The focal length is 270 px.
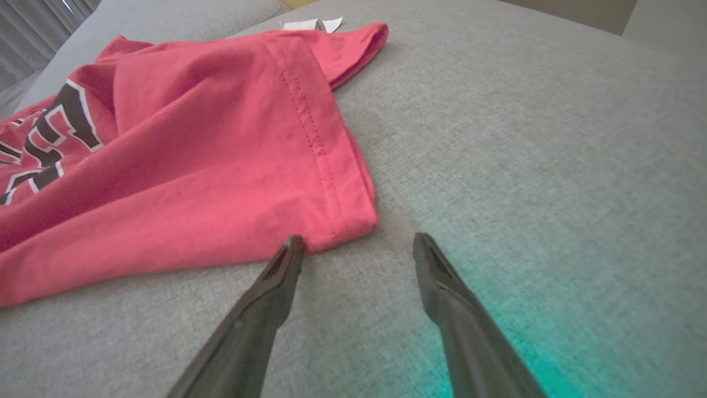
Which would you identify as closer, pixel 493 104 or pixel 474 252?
pixel 474 252

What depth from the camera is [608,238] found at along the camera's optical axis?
0.305 ft

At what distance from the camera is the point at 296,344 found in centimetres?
8.9

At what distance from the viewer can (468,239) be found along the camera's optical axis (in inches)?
3.98

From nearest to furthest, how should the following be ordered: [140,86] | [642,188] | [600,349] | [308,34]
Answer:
[600,349], [642,188], [140,86], [308,34]

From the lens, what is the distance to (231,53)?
0.398ft

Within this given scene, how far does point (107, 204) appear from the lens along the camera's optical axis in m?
0.118

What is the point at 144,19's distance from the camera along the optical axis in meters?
0.506

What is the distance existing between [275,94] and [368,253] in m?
0.083

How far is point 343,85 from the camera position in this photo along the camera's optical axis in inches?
6.51

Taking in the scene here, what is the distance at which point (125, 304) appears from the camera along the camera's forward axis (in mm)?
105

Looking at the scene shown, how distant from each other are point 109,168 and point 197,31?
44.5 cm

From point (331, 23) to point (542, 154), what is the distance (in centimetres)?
20.8

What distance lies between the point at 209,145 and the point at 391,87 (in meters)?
0.104

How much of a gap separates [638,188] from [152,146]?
0.671ft

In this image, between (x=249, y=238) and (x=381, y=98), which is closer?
(x=249, y=238)

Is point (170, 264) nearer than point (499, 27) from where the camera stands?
Yes

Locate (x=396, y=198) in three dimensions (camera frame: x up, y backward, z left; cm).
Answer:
(1.0, -11.3, -1.8)

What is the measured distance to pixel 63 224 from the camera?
0.113 meters

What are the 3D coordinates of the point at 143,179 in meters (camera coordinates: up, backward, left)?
(0.020, -0.127, 0.100)

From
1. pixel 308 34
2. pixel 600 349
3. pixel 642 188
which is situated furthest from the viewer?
pixel 308 34

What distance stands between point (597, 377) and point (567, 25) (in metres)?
0.224

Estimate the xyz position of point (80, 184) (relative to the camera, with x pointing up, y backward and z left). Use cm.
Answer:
(1.7, -11.9, 12.4)
